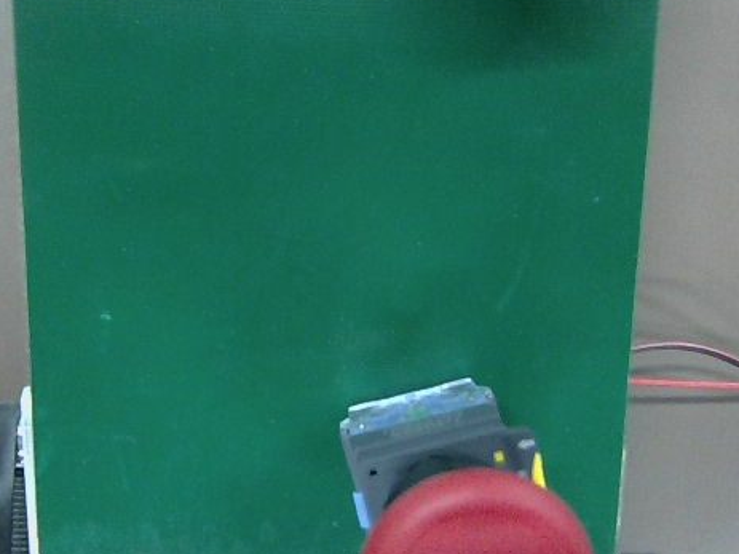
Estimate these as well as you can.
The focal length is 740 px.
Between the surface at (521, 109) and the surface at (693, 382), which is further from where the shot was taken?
surface at (693, 382)
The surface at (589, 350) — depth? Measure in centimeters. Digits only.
18.7
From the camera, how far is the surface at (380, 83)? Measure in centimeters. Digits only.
17.5
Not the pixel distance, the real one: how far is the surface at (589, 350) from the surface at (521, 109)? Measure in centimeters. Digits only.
6.1
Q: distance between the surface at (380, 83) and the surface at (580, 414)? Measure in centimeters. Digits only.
9.5
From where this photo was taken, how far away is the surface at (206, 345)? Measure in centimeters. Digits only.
17.8
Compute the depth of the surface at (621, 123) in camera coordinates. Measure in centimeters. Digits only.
18.0
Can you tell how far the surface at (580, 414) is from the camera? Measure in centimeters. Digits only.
18.9
